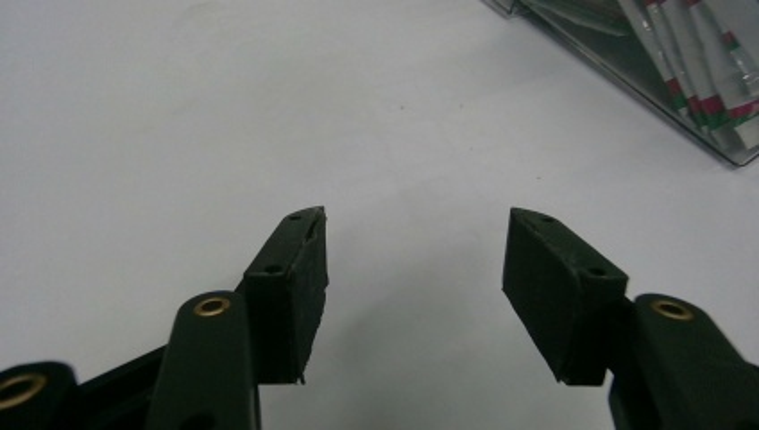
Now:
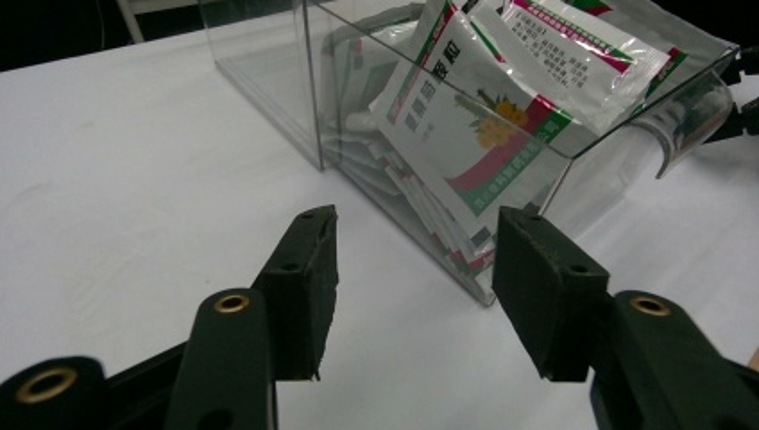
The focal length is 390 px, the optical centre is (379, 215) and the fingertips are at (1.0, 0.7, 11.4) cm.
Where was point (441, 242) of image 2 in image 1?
[680, 90]
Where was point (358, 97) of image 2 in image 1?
out of view
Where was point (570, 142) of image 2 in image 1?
out of view
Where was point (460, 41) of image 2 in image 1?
out of view
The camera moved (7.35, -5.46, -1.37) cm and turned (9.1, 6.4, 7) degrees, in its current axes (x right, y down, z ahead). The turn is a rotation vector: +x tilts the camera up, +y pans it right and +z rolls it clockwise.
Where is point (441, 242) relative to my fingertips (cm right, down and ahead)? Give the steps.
Match in image 1: (680, 90)
Lens distortion: small
With the camera's turn undone = (680, 90) rotated by (-9.1, -6.4, -7) degrees = (594, 133)
Disparity in x = 594 − 441 = 153 px
Pixels from centre = 594 − 379 = 215 px
Depth = (focal length × move right − pixels from centre × move ahead) / disparity = (390 × 7.35 − 215 × (-1.37)) / 153 = (2866.5 − (-294.55)) / 153 = 3161.05 / 153 = 20.7 cm
Right of the camera = (x − centre x) × depth / focal length = (441 − 379) × 20.7 / 390 = 3.3 cm
Down from the camera = (y − centre y) × depth / focal length = (242 − 215) × 20.7 / 390 = 1.4 cm
From the fingertips = (right, down, depth) − fingertips = (3.3, 1.4, 20.7) − (1.0, 0.7, 11.4) = (2.3, 0.7, 9.3) cm
Between the fingers? no
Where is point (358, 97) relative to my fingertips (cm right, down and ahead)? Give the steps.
Match in image 1: out of view, so can't triangulate
Estimated depth ≈ 19.7 cm
Right of the camera = (x − centre x) × depth / focal length = (358 − 379) × 19.7 / 390 = -1.1 cm
Down from the camera = (y − centre y) × depth / focal length = (97 − 215) × 19.7 / 390 = -6.0 cm
From the fingertips = (right, down, depth) − fingertips = (-1.1, -6.0, 19.7) − (1.0, 0.7, 11.4) = (-2.1, -6.7, 8.3) cm
Between the fingers? no
